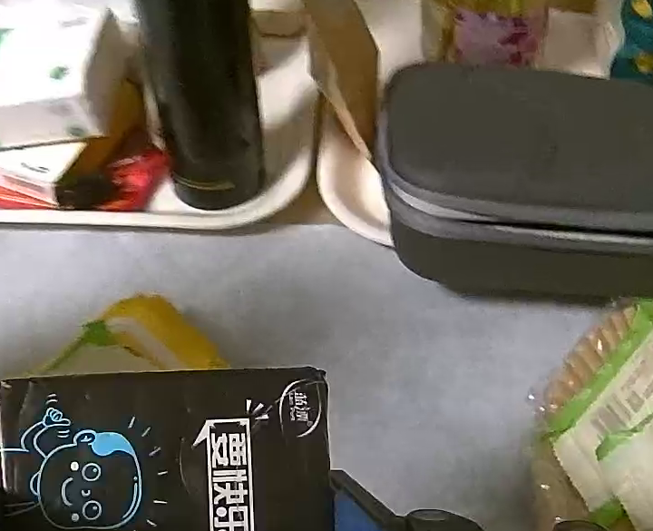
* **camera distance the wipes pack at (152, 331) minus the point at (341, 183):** -10.5 cm.
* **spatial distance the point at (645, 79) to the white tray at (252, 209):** 32.1 cm.
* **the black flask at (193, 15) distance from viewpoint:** 33.4 cm.
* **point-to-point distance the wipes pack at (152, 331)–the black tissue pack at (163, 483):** 21.7 cm.
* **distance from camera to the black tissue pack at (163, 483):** 11.7 cm.
